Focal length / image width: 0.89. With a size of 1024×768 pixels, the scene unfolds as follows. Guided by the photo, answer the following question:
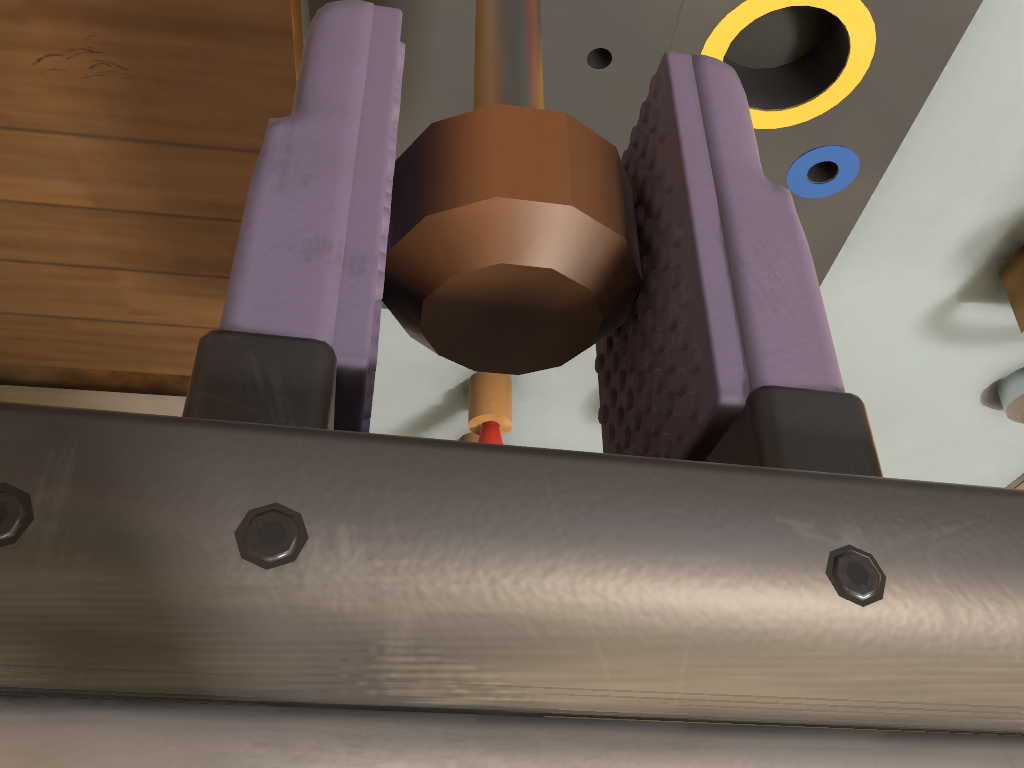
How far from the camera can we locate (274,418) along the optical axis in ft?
0.242

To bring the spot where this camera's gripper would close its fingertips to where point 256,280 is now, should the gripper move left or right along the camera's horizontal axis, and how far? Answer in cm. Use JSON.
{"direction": "left", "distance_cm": 2.2}

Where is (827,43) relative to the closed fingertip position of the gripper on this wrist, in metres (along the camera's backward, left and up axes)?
(-0.102, -0.079, 0.052)

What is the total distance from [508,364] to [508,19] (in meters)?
0.053

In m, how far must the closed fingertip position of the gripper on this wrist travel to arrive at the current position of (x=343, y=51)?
0.032

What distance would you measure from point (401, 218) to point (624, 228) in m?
0.026

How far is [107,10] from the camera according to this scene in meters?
1.086

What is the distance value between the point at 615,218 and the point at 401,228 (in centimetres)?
2.4

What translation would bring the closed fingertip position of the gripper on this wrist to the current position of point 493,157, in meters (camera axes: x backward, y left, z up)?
(0.025, 0.002, -0.008)

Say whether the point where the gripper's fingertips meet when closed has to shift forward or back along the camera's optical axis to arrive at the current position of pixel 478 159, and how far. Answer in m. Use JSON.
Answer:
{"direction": "back", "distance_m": 0.024}

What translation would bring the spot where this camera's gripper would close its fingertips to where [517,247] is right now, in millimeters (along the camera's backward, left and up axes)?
(27, -1, -18)

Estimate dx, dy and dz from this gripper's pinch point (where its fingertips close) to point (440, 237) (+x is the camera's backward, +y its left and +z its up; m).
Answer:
(0.026, 0.007, -0.017)

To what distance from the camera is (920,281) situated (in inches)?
12.78

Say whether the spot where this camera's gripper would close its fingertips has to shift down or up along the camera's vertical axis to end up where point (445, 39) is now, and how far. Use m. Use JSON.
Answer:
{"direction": "up", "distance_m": 0.047}

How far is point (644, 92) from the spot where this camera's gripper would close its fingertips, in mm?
111

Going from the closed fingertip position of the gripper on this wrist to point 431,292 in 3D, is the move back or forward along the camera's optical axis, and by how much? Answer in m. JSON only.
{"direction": "back", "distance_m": 0.023}

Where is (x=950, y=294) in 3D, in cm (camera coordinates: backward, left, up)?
(-33.1, -15.8, 3.2)

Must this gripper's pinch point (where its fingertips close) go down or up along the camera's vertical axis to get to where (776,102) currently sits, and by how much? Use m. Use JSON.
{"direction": "up", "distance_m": 0.038}

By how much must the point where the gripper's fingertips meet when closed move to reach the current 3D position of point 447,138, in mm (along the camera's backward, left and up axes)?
(20, 7, -5)

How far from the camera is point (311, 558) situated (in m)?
0.063
